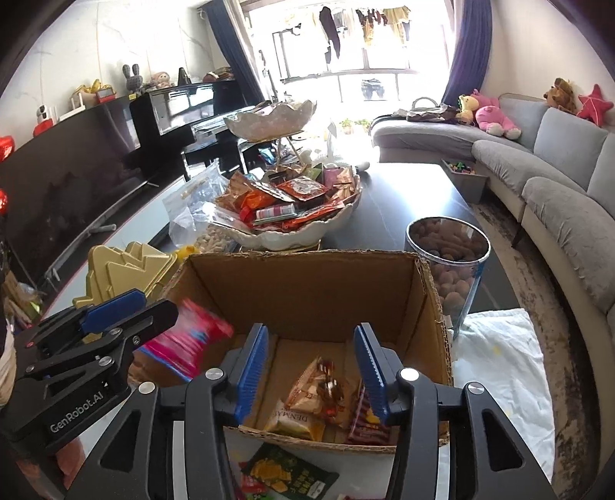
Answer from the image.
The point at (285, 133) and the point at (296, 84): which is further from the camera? point at (296, 84)
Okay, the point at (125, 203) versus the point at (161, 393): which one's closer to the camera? point at (161, 393)
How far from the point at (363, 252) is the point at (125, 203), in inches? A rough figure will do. 66
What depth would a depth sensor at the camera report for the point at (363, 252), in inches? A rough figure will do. 7
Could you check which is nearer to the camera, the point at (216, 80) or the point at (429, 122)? point at (429, 122)
